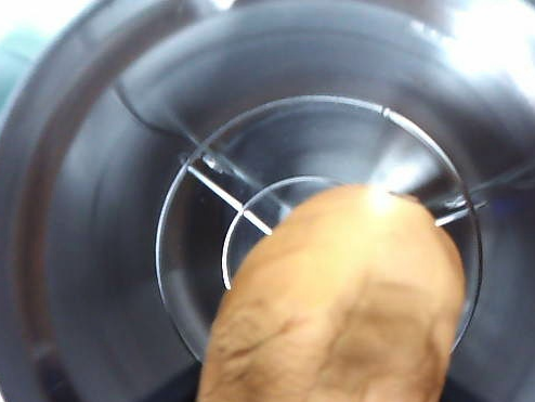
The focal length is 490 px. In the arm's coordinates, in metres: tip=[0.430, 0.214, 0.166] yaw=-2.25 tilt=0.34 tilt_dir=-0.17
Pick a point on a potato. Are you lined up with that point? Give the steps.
Potato: pixel (326, 368)
Going straight down, the gripper lands at: (311, 375)
Offset right in the image ≈ 0.008 m
Offset up in the image ≈ 0.015 m
Image right, in the arm's axes = (cos(yaw), sin(yaw)) = (cos(-2.25), sin(-2.25)) = (-0.628, -0.778)
Image up, in the arm's axes = (-sin(yaw), cos(yaw)) = (0.778, -0.628)
Move = offset right × image right + offset up × image up = 0.008 × (-0.628, -0.778) + 0.015 × (0.778, -0.628) = (0.007, -0.016) m
Goal = tip + move = (0.430, 0.214) + (0.007, -0.016) = (0.437, 0.198) m
Length of the move = √(0.007² + (-0.016)²) = 0.017 m
Lined up (within 0.02 m)? 0.017 < 0.02, so yes
